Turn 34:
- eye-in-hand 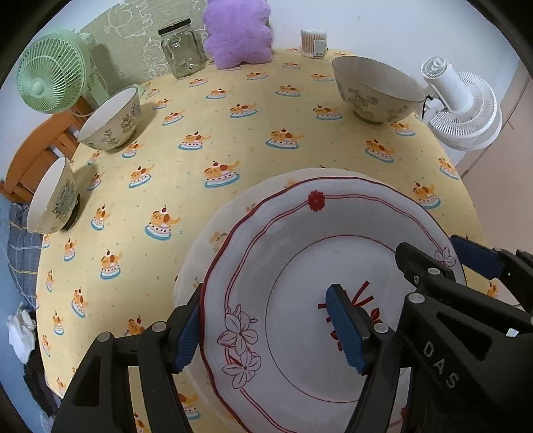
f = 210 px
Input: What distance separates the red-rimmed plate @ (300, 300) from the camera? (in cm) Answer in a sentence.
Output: It's roughly 12.3 centimetres from the lens.
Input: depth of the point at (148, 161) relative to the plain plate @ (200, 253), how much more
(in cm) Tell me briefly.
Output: Something like 9.8 centimetres.
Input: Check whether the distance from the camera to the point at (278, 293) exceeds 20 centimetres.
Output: No
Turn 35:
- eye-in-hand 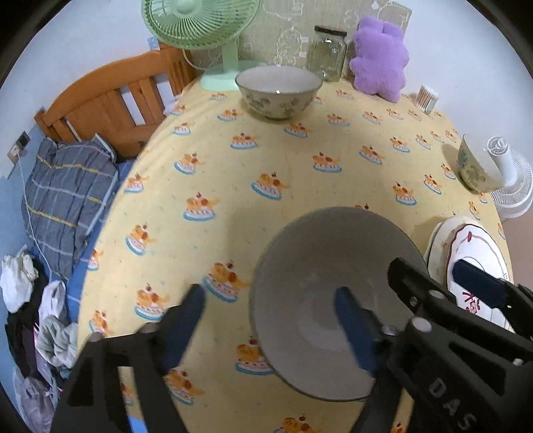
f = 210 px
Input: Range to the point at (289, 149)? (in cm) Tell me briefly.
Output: 25.9 centimetres.
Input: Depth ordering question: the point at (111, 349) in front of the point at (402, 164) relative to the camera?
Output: Yes
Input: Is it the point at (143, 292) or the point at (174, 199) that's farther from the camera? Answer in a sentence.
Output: The point at (174, 199) sits farther back.
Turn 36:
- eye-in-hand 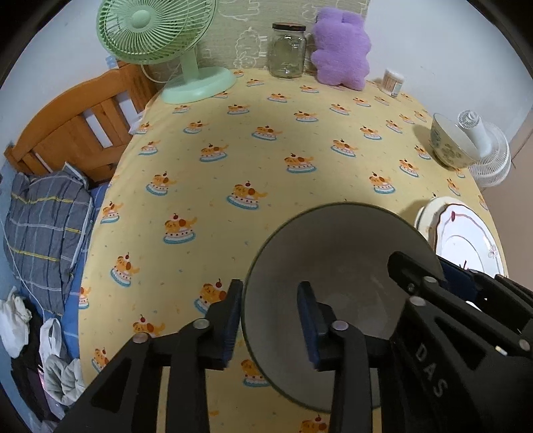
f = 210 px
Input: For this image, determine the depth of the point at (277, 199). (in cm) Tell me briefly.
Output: Around 22.7 centimetres.
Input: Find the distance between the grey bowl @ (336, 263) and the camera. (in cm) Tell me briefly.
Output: About 13.8 centimetres from the camera.
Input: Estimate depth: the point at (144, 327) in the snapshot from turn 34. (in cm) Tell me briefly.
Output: Estimated at 15.5 centimetres.
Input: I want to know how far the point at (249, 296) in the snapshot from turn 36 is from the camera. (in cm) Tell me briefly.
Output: Estimated at 10.5 centimetres.
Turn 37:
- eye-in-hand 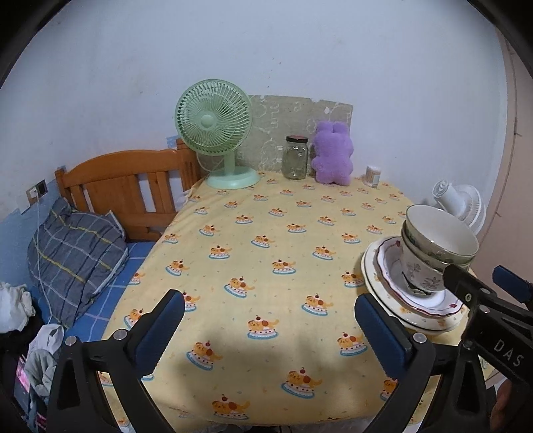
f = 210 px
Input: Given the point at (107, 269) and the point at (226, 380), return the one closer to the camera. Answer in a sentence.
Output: That would be the point at (226, 380).
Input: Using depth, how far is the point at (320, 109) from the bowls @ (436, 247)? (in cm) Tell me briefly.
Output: Around 62.3 centimetres, point to point.
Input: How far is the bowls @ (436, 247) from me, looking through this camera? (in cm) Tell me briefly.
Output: About 16.9 centimetres from the camera.
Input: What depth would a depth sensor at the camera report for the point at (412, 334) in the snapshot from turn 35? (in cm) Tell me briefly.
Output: Maybe 4.6 centimetres.
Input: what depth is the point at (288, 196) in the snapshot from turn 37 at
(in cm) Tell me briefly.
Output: Roughly 55.7 centimetres.
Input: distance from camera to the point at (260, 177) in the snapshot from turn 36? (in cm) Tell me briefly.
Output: Looks like 24.0 centimetres.
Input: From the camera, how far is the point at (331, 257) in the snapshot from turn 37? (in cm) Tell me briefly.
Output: Looks like 35.7 centimetres.
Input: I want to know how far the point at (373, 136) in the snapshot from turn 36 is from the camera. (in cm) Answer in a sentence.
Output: The depth is 28.8 centimetres.
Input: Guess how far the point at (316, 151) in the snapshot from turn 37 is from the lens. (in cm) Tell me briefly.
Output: Approximately 63.9 centimetres.
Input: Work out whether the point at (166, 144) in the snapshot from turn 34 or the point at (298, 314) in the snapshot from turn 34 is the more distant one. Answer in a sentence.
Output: The farther one is the point at (166, 144) in the snapshot from turn 34.
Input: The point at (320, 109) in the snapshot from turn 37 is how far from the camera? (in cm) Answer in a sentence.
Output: It's roughly 60.6 centimetres from the lens.
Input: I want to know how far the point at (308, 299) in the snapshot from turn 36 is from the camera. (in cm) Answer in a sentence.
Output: The depth is 9.0 centimetres.
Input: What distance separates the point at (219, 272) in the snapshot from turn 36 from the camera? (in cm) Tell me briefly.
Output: 19.1 centimetres.
